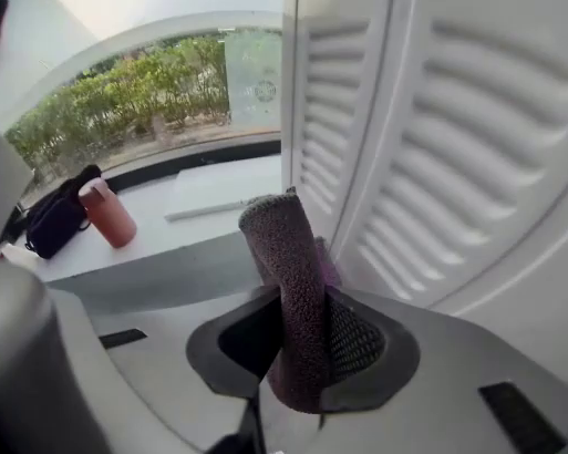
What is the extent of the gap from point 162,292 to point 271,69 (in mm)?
767

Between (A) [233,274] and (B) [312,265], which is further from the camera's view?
(A) [233,274]

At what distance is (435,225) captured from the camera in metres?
0.057

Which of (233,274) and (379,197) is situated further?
(233,274)

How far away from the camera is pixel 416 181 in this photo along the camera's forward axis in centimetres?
5.8

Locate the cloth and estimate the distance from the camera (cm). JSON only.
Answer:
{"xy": [288, 260], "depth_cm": 9.5}

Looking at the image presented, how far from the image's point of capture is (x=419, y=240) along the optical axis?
68 millimetres

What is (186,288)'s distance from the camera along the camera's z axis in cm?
39.1

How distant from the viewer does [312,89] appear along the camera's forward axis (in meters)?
0.093

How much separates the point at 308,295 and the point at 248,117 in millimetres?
647

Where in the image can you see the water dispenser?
(482, 150)

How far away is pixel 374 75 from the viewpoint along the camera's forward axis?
0.051m

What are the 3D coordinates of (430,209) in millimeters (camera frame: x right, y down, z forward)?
(64, -6, 57)

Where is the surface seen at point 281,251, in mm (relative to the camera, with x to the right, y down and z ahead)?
(-1, 14, 97)

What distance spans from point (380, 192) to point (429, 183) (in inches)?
1.11

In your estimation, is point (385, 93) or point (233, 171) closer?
point (385, 93)

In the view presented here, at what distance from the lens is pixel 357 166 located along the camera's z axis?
0.088 m

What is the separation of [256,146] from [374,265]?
0.499 metres

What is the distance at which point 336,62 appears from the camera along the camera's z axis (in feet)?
0.212
